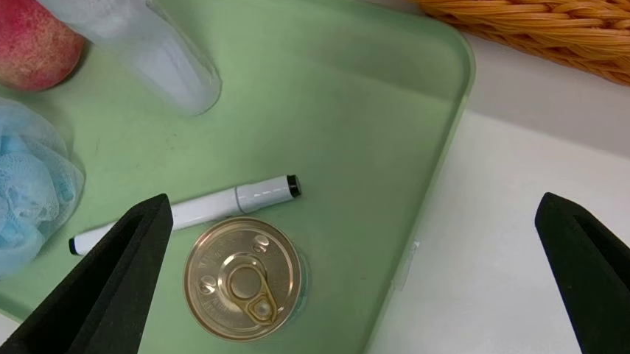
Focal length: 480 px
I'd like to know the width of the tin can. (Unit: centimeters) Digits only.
6.7
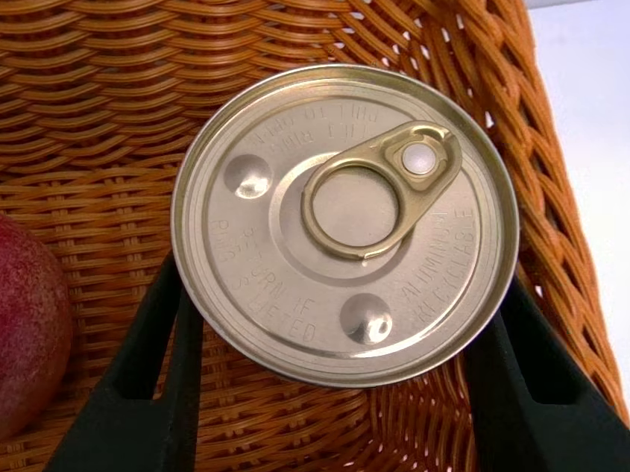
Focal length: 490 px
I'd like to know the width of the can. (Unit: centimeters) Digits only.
6.9
